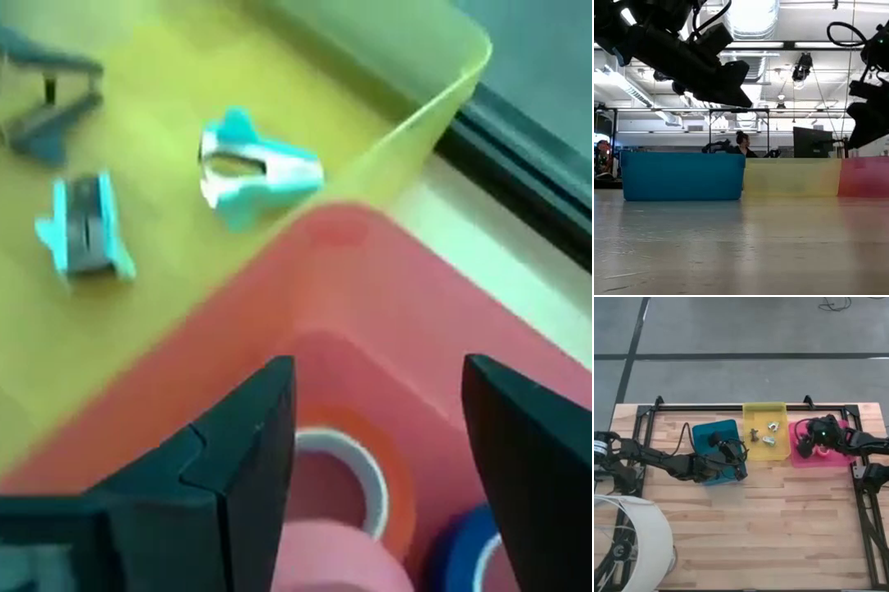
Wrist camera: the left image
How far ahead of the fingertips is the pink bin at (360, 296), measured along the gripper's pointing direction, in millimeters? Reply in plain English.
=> The forward distance from the fingertips along the gripper's pointing direction to the pink bin at (360, 296) is 118 mm.
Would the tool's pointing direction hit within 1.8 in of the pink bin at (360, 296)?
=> yes
